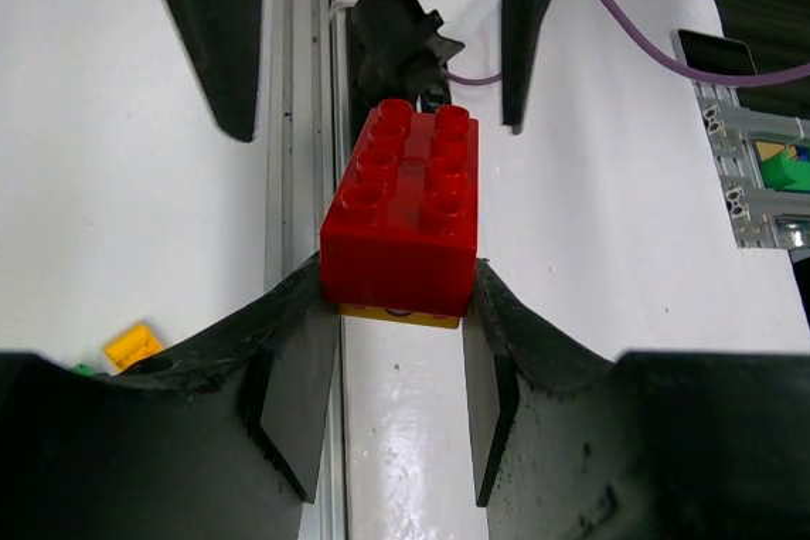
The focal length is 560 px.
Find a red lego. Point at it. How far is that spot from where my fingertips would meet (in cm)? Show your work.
Where the fingertips would meet: at (399, 268), depth ≈ 14.9 cm
Red lego: at (401, 223), depth ≈ 11.6 cm
Forward = object depth - fingertip depth = 11.6 - 14.9 = -3.3 cm
Right of the fingertips ≈ 0.2 cm
Down from the fingertips ≈ -1.3 cm
Straight-line distance = √(forward² + right² + down²) = √((-3.3)² + 0.2² + (-1.3)²) = 3.6 cm
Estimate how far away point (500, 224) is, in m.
0.59
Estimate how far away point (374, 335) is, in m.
0.49
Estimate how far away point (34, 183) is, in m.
0.43
